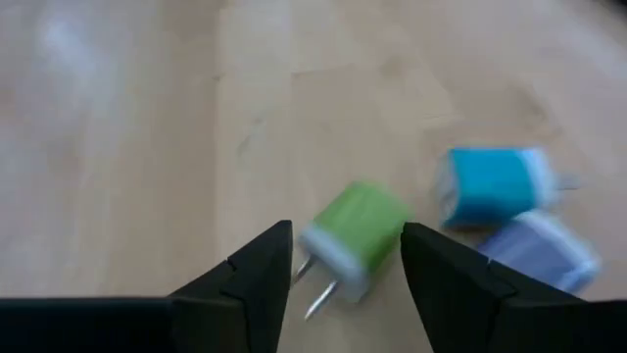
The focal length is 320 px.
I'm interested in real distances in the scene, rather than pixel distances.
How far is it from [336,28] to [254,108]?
0.099m

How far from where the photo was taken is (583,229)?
0.135 meters

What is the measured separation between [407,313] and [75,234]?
0.472ft

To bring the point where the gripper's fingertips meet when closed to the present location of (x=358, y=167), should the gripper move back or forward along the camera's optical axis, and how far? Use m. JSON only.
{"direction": "forward", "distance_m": 0.049}

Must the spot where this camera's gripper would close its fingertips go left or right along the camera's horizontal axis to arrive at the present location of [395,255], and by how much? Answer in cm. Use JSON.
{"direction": "right", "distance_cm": 2.2}

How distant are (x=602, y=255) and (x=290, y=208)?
13.0 centimetres

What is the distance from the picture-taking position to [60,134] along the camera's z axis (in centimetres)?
17.8

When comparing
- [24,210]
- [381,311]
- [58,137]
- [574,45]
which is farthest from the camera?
[574,45]

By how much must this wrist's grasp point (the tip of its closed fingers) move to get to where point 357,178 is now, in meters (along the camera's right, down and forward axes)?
(0.009, -0.019, 0.045)

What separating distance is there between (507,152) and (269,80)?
0.456 feet

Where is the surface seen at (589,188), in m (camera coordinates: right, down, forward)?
(0.127, 0.004, 0.147)

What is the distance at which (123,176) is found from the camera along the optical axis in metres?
0.159

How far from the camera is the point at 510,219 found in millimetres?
117

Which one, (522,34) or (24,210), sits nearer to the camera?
(24,210)

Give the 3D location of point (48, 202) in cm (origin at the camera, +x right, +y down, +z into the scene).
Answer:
(-12.8, 1.1, 15.1)

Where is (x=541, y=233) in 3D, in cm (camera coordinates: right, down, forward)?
(7.2, 1.7, 10.1)

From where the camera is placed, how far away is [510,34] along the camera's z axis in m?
0.224

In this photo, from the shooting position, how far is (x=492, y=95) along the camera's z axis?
0.187 meters

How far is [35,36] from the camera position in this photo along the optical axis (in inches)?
9.50

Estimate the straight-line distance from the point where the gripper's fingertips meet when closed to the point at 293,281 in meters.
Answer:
0.033

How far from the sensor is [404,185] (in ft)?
0.496

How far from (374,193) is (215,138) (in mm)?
99

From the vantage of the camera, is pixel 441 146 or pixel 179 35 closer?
pixel 441 146

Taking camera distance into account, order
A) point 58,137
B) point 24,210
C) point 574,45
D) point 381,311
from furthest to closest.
point 574,45, point 58,137, point 24,210, point 381,311

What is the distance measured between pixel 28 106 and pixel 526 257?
267mm

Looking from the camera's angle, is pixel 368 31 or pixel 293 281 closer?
pixel 293 281

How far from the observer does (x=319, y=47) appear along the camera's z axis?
220mm
